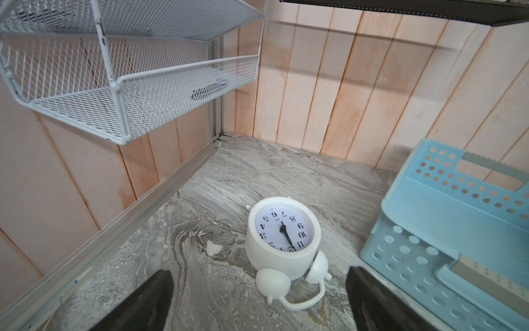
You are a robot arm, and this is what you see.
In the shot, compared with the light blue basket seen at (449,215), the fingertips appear lower.
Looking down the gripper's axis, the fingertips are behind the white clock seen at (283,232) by 10.5 cm.
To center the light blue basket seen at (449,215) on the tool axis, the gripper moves 33.4 cm right and 12.7 cm down.
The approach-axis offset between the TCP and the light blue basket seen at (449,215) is 19.4 cm.
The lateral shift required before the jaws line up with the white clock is 2.9 cm right.
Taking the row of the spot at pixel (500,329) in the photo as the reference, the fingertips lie above it.
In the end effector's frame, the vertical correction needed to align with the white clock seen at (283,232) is 7.7 cm down.
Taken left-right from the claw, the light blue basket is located 33.4 cm right.
